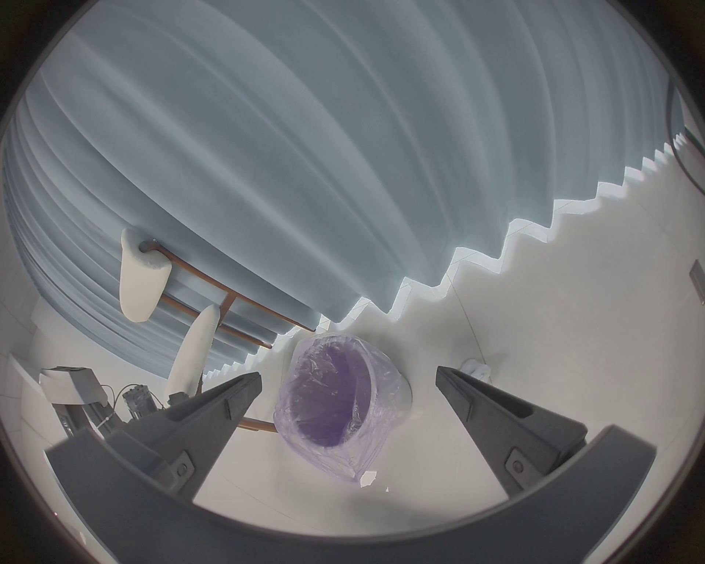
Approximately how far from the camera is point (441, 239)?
48.4cm

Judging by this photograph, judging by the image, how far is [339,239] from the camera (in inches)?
17.27

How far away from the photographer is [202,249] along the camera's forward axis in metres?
0.46

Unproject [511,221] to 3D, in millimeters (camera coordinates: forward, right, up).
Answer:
(495, 526, 200)

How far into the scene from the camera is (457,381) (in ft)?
0.25

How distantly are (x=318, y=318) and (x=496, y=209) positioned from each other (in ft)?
2.41

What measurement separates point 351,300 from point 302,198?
0.44 m

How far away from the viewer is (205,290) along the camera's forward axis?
0.62m

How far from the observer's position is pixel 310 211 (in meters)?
0.38

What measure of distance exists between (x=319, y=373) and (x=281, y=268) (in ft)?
0.99

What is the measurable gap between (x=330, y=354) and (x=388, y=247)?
318mm

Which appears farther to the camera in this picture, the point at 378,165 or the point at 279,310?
the point at 279,310

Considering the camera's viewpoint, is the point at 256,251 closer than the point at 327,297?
Yes

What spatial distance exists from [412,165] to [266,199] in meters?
0.30

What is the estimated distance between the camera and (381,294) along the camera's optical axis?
0.57m

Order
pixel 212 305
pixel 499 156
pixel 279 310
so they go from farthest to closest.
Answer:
1. pixel 279 310
2. pixel 212 305
3. pixel 499 156

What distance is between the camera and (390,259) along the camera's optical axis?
1.883ft

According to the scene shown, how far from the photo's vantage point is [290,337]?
0.92 meters

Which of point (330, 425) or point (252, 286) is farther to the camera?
point (252, 286)

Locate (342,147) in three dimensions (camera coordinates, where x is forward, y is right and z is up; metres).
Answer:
(0.254, -0.013, 0.206)

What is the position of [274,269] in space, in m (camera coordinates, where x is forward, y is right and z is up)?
(0.513, -0.217, 0.037)

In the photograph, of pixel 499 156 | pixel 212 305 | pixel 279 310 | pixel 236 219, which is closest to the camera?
pixel 499 156

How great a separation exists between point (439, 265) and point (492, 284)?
0.17 meters
